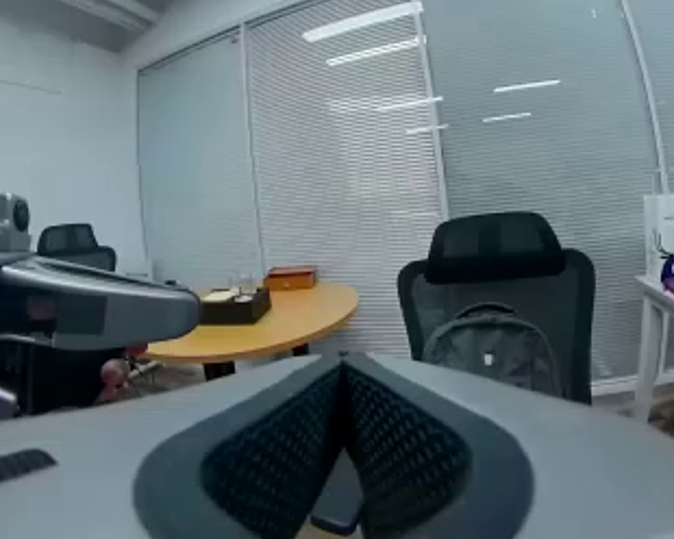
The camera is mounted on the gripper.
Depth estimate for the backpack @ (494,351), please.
719 mm

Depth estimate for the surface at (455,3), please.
1317 mm

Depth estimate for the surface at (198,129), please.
2046 mm

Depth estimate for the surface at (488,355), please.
722 mm

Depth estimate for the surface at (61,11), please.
1650 mm

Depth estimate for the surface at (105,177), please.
2153 mm

